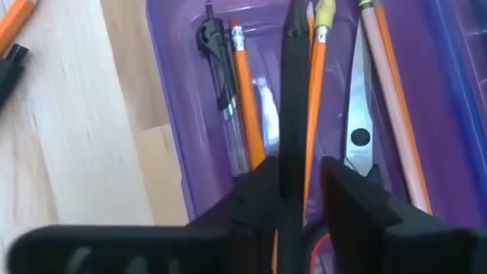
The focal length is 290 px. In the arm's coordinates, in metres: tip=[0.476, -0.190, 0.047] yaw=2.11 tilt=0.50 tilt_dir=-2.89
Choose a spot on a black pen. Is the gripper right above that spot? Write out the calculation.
Black pen: at (294, 88)
Where the gripper would land: (300, 167)
Gap right in the picture ≈ -0.004 m
Gap up in the picture ≈ 0.029 m
Picture right, in the arm's axes = (cos(yaw), sin(yaw)) = (cos(2.11), sin(2.11)) = (-0.513, 0.858)
Picture up, in the arm's axes = (-sin(yaw), cos(yaw)) = (-0.858, -0.513)
Move = gap right · picture right + gap up · picture up = -0.004 · (-0.513, 0.858) + 0.029 · (-0.858, -0.513) = (-0.023, -0.018) m
Goal = tip + move = (0.476, -0.190) + (-0.023, -0.018) = (0.453, -0.208) m
Distance to move = √((-0.023)² + (-0.018)²) = 0.029 m
Lined up (within 0.02 m)? 0.029 ≥ 0.02, so no
